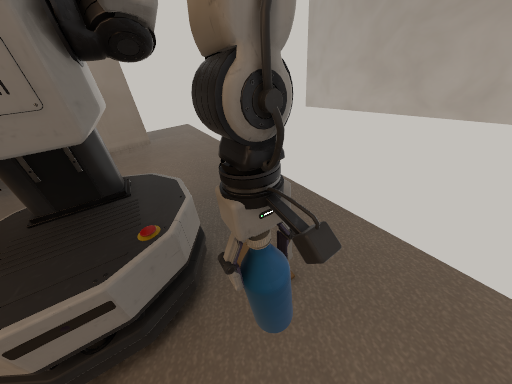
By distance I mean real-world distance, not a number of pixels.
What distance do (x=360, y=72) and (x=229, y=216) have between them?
9.425 feet

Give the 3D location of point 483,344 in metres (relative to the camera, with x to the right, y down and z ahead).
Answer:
(0.481, 0.322, 0.403)

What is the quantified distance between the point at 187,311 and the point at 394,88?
2.707 metres

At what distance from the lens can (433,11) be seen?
64.47 inches

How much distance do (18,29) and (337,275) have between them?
31.30 inches

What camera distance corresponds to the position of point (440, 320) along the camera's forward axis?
0.446 meters

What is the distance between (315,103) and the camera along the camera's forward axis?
3.019m

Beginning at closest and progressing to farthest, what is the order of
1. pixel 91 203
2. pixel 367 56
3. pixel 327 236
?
1. pixel 327 236
2. pixel 91 203
3. pixel 367 56

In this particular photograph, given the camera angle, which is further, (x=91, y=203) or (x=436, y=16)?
(x=436, y=16)

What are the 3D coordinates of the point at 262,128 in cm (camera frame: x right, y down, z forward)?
(0.5, -4.8, 14.3)

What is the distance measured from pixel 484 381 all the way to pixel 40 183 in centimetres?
104.1

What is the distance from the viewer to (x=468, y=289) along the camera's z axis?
19.61 inches

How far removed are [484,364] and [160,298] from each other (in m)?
0.686

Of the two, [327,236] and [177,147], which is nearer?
[327,236]

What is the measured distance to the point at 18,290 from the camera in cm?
33.2

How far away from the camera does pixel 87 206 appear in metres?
0.541

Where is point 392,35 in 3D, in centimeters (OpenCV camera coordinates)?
(138.0, -158.2, 192.5)

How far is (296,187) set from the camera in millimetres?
1018

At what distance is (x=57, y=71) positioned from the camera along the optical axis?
29.4 cm

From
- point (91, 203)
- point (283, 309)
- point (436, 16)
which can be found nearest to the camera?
point (283, 309)

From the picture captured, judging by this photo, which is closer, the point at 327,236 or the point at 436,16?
the point at 327,236

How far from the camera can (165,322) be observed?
459mm

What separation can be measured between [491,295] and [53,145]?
1.006 m
